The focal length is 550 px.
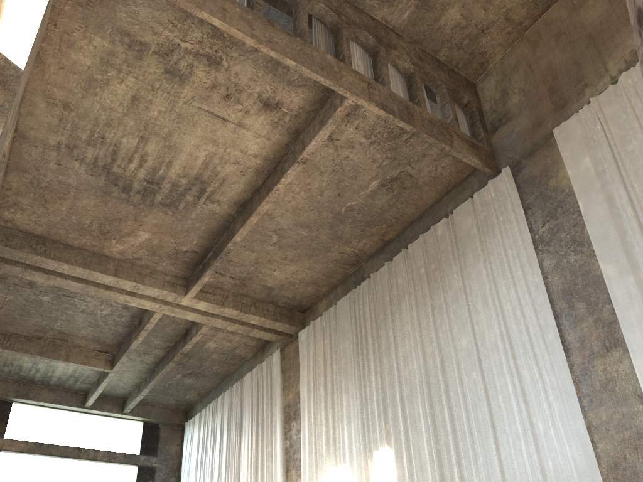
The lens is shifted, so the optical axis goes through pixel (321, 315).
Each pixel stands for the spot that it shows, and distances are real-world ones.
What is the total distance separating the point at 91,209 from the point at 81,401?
10959 millimetres

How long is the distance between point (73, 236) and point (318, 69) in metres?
7.28

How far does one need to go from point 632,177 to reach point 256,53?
6.18m

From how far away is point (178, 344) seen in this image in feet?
57.0

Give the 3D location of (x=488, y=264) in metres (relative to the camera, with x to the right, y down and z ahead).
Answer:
(3.10, -0.95, 10.23)

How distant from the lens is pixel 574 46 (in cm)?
1007

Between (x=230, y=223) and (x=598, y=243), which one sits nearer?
(x=598, y=243)

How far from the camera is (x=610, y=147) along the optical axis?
8.72 m

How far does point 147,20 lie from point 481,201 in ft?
22.0

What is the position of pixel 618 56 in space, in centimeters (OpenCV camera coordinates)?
(495, -432, 921)

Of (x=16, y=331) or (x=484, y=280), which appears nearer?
(x=484, y=280)

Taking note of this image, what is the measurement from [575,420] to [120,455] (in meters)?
17.5

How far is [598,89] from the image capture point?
9.38 m

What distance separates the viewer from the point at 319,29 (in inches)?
399

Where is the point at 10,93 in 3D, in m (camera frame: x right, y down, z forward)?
(-3.05, -2.18, 5.42)

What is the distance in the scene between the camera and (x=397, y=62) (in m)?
10.9

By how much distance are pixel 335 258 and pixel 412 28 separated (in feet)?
17.8

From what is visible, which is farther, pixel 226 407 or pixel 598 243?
pixel 226 407

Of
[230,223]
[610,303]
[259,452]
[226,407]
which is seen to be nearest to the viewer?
[610,303]

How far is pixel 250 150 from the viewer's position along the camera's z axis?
10.8m

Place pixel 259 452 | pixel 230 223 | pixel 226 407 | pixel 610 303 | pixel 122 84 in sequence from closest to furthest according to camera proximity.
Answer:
pixel 610 303 → pixel 122 84 → pixel 230 223 → pixel 259 452 → pixel 226 407

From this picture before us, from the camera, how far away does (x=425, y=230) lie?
40.7 feet

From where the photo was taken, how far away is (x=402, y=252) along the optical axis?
12.6 meters
